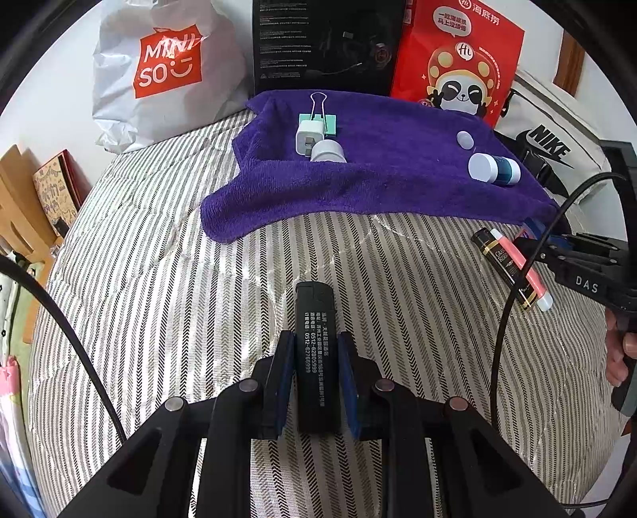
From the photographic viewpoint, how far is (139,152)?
0.242 meters

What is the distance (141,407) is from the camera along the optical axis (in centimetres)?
9.8

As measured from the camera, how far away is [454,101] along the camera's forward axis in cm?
27.4

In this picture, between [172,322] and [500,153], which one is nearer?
[172,322]

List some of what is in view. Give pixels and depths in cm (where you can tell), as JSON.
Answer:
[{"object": "white Miniso bag", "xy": [168, 72]}, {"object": "black lighter", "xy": [315, 338], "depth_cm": 11.7}, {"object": "red panda bag", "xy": [457, 64]}, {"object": "black box", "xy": [327, 40]}]

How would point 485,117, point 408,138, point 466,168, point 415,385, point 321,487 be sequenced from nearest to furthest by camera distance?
point 321,487
point 415,385
point 466,168
point 408,138
point 485,117

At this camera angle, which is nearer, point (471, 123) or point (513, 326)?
point (513, 326)

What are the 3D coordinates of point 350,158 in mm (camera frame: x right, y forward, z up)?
(34, 214, 114)

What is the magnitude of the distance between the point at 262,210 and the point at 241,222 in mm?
17

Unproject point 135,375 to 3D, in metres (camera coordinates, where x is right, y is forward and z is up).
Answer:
(-0.107, 0.107, -0.059)

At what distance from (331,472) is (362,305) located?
0.312ft

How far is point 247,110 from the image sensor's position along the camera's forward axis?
0.967 ft

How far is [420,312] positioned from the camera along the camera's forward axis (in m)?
0.139

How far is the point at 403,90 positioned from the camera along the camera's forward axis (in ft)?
0.906

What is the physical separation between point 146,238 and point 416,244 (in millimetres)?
211

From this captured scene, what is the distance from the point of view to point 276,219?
0.560 ft

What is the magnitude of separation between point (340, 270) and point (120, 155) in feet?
1.187

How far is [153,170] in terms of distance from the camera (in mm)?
215
